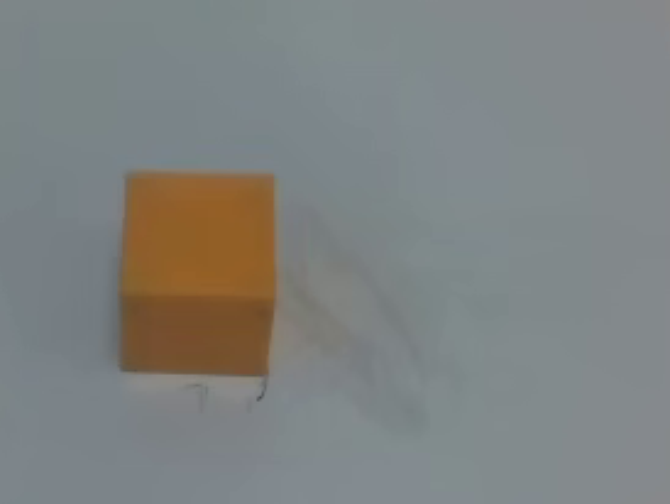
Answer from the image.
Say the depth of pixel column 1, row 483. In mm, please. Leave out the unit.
374

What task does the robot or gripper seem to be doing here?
It seems to be viewing a single block from above, perhaps to pick it up.

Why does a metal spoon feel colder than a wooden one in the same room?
Metal conducts heat away from your hand faster than wood does.

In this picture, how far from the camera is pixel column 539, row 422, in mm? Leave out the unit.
398

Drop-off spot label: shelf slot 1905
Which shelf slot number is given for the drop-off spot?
Slot 1905

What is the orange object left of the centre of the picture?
Cube

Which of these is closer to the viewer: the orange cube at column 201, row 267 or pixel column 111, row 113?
orange cube at column 201, row 267

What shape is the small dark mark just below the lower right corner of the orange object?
It is a short, slightly curved line.

